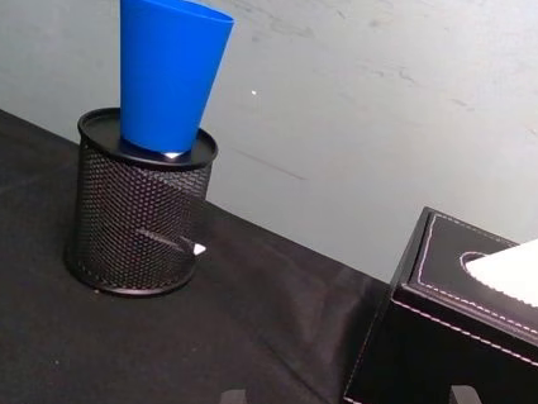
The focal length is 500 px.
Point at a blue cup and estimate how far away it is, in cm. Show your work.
Pixel: (174, 37)
Edge pixels: (120, 61), (210, 87)
Span in the image = √((210 − 120)² + (87 − 61)²) = 94 px
True span ≈ 5.0 cm
Distance from the camera = focal length × true span / span in the image = 500 × 5.0 / 94 = 26.6 cm
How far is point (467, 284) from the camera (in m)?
0.275
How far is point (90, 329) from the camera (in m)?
0.288
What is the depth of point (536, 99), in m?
0.578
